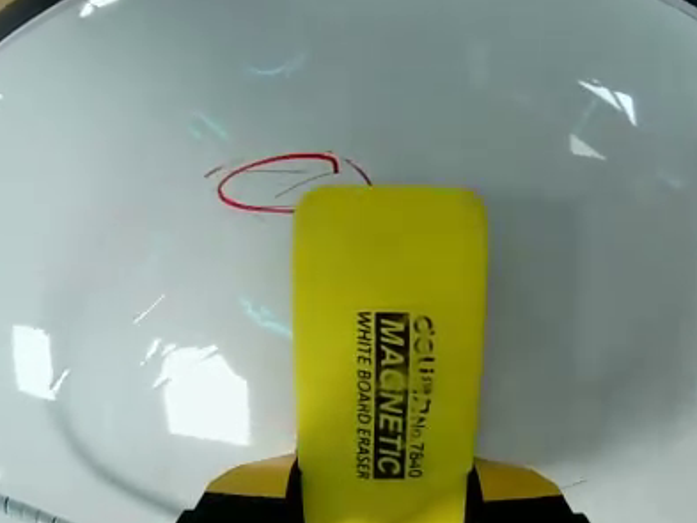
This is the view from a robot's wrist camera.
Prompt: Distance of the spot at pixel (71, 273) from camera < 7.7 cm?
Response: no

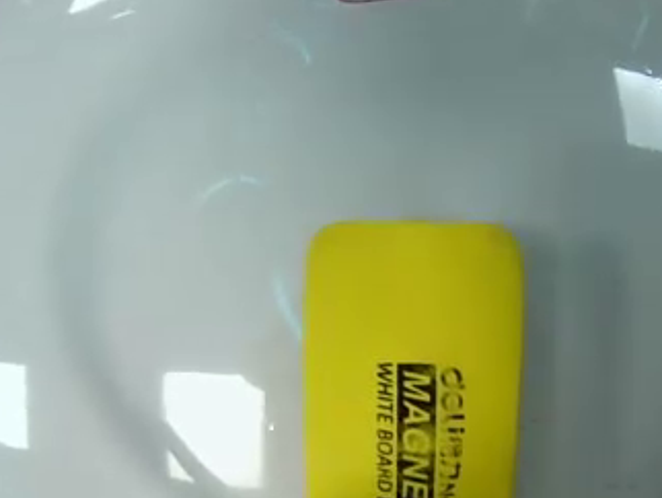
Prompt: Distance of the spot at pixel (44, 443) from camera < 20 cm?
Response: yes

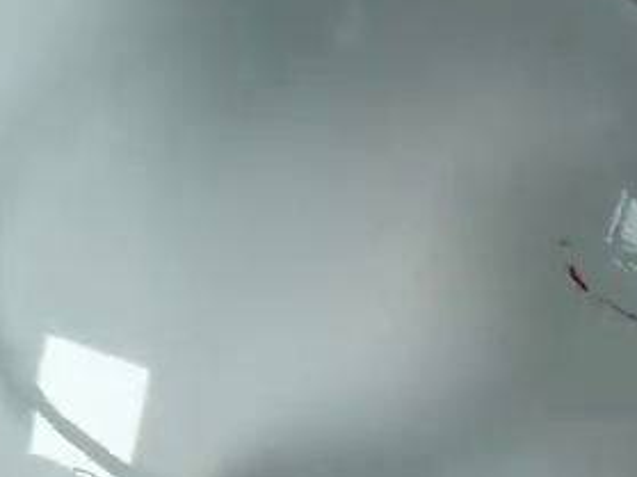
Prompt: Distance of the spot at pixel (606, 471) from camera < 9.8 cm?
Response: no

